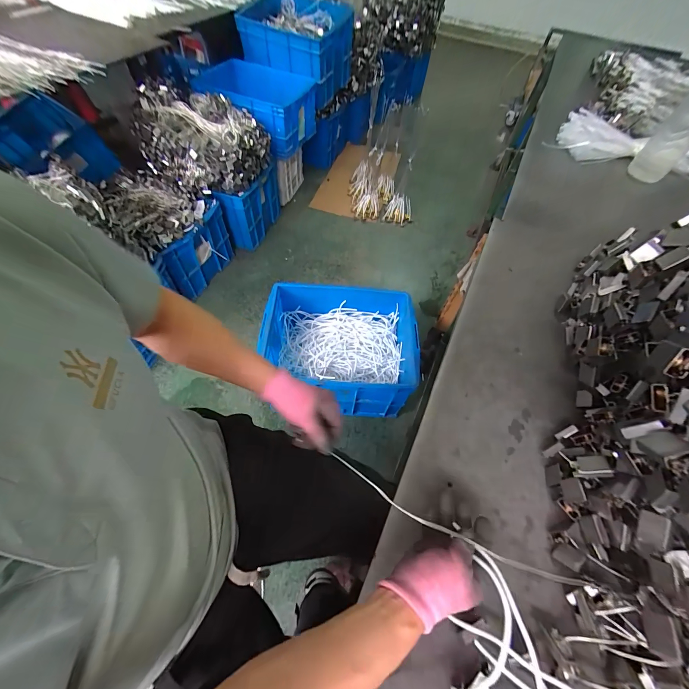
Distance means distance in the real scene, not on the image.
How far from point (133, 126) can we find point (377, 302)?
1.28 metres

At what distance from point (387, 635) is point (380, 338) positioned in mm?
1006

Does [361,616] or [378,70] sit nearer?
[361,616]

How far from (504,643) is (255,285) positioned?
1.62 meters

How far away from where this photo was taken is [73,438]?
7.16 inches

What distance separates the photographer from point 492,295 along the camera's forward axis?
0.68m

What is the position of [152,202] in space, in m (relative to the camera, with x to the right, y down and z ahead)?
(-0.831, -0.616, 1.328)

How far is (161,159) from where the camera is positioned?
4.369 ft

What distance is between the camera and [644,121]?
1.01 meters

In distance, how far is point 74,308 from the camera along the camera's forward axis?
212 millimetres

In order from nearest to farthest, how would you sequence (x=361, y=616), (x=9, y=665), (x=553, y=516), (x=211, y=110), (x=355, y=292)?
(x=9, y=665) < (x=361, y=616) < (x=553, y=516) < (x=355, y=292) < (x=211, y=110)

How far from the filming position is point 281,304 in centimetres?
126.1

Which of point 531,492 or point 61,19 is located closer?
point 531,492

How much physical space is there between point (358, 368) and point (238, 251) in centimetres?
99.9

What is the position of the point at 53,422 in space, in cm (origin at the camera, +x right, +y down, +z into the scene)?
(-16.4, 4.4, 17.3)

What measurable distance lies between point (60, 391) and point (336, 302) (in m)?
1.09

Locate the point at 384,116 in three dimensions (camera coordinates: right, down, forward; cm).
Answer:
(21.9, -123.8, 166.4)

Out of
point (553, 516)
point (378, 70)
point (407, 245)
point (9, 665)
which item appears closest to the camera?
point (9, 665)

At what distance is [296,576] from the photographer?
3.194 feet

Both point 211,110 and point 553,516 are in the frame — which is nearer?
point 553,516

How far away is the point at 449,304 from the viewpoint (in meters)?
1.22

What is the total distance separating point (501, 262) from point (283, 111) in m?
1.38

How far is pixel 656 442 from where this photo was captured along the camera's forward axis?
0.26 metres
